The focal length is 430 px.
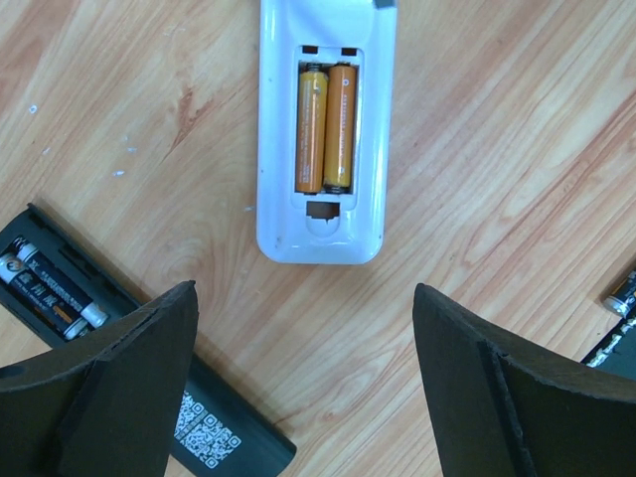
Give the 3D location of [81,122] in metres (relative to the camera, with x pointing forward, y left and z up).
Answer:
(0.167, 0.093, 0.046)

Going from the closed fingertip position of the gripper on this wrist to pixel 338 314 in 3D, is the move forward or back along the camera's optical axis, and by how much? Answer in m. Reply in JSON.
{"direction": "forward", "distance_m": 0.037}

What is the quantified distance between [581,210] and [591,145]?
0.089 ft

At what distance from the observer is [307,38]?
0.498 ft

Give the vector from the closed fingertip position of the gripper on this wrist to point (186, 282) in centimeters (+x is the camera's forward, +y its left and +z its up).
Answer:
(0.0, 4.1, 0.3)

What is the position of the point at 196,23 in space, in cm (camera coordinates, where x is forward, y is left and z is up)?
(16.4, 4.7, 8.3)

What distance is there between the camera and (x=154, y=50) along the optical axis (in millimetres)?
164

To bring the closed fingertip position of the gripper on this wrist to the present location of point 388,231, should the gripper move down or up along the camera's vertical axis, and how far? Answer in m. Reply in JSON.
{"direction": "up", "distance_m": 0.022}

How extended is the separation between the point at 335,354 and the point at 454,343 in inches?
3.51

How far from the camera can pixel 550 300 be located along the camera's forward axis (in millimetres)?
192

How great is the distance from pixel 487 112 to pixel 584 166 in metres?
0.05

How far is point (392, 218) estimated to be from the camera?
0.594 ft

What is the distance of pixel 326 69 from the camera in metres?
0.16

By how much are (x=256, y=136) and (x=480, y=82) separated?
0.304 ft

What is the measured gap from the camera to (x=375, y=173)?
161 millimetres

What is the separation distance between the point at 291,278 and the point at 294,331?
2.4cm

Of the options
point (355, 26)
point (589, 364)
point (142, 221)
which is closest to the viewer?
point (355, 26)

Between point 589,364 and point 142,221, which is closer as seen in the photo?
point 142,221

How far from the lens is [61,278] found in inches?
6.49

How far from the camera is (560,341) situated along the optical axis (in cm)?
19.5

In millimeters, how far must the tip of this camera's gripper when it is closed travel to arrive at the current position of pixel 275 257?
22

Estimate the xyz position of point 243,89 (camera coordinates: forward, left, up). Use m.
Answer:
(0.169, 0.029, 0.058)

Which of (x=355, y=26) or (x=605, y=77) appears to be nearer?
(x=355, y=26)

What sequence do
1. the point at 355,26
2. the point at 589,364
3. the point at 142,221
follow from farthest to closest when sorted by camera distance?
the point at 589,364 → the point at 142,221 → the point at 355,26

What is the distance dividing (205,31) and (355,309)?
0.13 meters

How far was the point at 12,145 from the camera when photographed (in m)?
0.17
